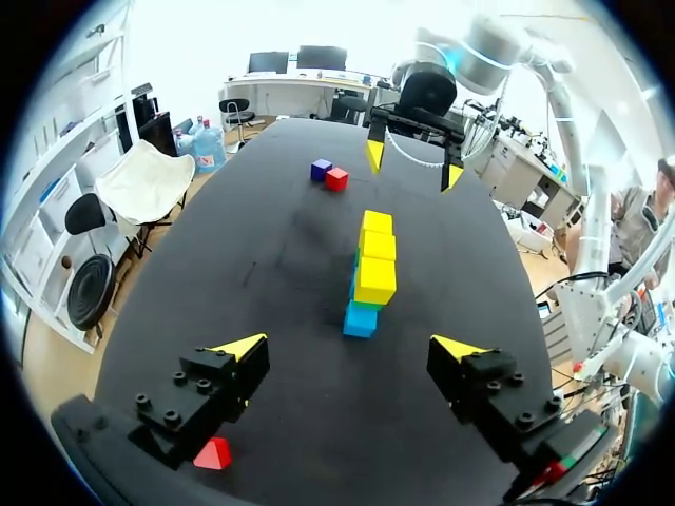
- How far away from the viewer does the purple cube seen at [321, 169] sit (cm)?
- The camera is 39.5 cm from the purple cube seen at [321, 169].
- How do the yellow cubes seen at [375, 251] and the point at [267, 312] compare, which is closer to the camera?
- The yellow cubes seen at [375, 251], I think.
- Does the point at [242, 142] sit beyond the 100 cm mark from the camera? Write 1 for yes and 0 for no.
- 1
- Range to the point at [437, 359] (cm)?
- It's roughly 8.8 cm from the lens.
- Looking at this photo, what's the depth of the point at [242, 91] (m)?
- The camera is 2.302 m from the point at [242, 91].
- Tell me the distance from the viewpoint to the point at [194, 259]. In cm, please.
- Maybe 26.3 cm.
